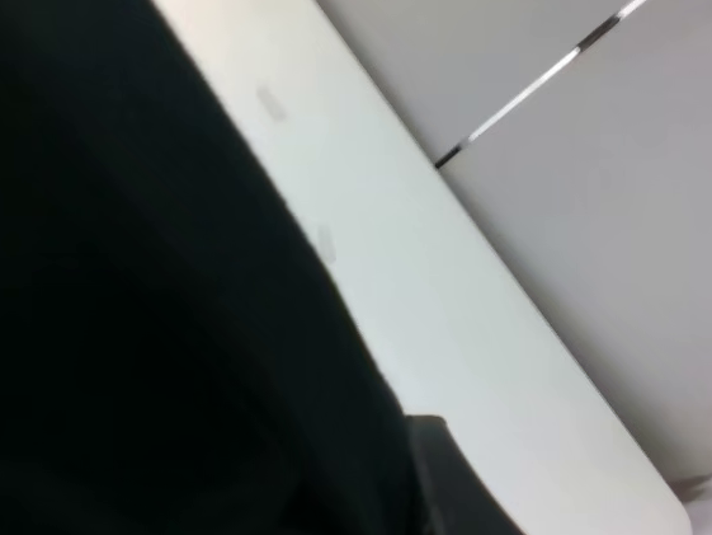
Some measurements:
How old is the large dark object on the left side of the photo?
Can't tell from the photo.
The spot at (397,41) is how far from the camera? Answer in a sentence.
The camera is 70.6 centimeters from the spot at (397,41).
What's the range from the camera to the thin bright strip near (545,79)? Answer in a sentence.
Its depth is about 64.0 centimeters.
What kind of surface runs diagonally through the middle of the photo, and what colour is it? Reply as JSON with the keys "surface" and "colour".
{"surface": "smooth flat tabletop or panel", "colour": "white"}
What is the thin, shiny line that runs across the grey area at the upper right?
It is a narrow, reflective strip that looks like metal trim between two grey panels.
